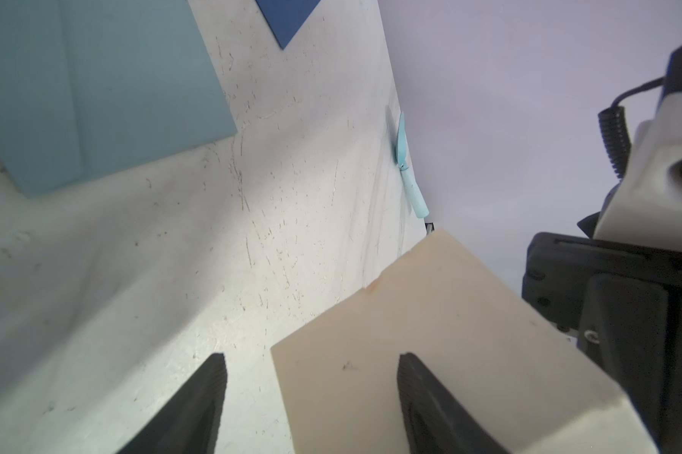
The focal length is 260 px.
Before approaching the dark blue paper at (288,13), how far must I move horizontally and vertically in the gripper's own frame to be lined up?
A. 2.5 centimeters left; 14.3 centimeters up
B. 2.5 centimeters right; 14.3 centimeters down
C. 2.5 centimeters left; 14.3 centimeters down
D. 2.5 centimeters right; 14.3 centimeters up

A.

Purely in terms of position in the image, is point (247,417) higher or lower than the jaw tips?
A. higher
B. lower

B.

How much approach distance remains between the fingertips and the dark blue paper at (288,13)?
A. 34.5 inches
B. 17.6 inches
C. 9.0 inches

C.

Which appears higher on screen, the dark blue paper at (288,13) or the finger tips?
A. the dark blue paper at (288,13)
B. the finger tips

A.

